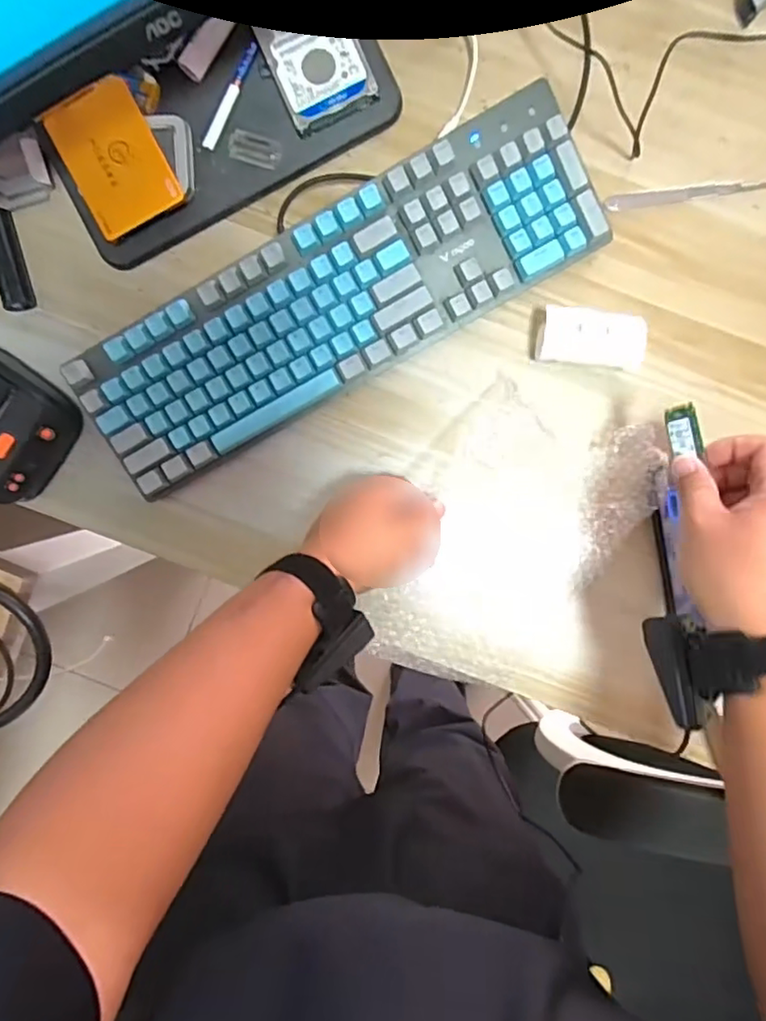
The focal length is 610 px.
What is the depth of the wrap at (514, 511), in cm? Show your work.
Edges: (512, 377), (409, 667)
Real size ≈ 25.9 cm
Size in the image = sqrt((512 - 409)^2 + (667 - 377)^2) = 308 px
Depth = focal length * real size / size in the image = 610 * 25.9 / 308 = 51.3 cm
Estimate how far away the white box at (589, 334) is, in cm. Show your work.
Edges: (535, 332), (647, 343)
Real size ≈ 9.0 cm
Size in the image = sqrt((647 - 535)^2 + (343 - 332)^2) = 113 px
Depth = focal length * real size / size in the image = 610 * 9.0 / 113 = 48.6 cm
